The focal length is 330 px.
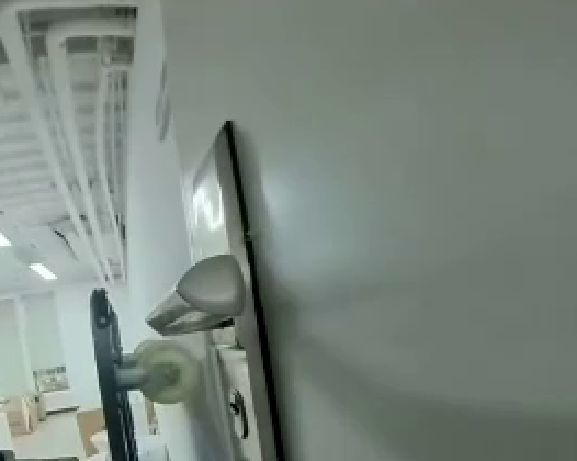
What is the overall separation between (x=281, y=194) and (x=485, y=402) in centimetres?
13.7

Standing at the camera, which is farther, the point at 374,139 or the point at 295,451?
the point at 295,451

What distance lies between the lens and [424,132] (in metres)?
0.108

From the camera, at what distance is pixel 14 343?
432.1 centimetres

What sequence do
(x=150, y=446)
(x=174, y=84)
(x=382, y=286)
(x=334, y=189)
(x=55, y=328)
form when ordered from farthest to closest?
(x=55, y=328) → (x=150, y=446) → (x=174, y=84) → (x=334, y=189) → (x=382, y=286)

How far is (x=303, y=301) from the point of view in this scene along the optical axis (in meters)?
0.168

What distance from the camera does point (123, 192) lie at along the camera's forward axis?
2.612 m

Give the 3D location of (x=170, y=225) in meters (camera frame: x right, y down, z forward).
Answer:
(-0.259, -0.020, 0.718)

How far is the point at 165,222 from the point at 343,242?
722mm

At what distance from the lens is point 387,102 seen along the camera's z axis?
0.121 metres

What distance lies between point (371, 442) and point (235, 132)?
0.205m

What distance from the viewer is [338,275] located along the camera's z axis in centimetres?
14.5

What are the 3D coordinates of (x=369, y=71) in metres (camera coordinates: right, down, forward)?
(0.031, -0.060, 0.127)

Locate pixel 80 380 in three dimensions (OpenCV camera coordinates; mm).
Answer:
(-3540, 2400, 4525)

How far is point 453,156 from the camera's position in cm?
10.0

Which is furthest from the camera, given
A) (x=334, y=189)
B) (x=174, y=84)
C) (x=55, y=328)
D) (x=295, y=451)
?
(x=55, y=328)

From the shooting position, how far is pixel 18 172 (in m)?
2.297

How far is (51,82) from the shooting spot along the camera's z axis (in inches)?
54.96

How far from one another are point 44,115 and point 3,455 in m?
1.923

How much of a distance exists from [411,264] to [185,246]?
20.60 inches

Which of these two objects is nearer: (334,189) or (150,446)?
(334,189)

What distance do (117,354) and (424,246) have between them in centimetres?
56.2

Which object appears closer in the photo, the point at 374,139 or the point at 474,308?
the point at 474,308
